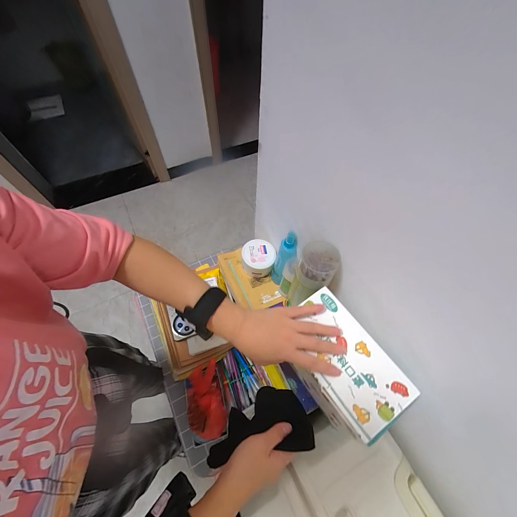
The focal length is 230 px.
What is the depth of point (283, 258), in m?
0.56
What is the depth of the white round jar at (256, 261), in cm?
66.0
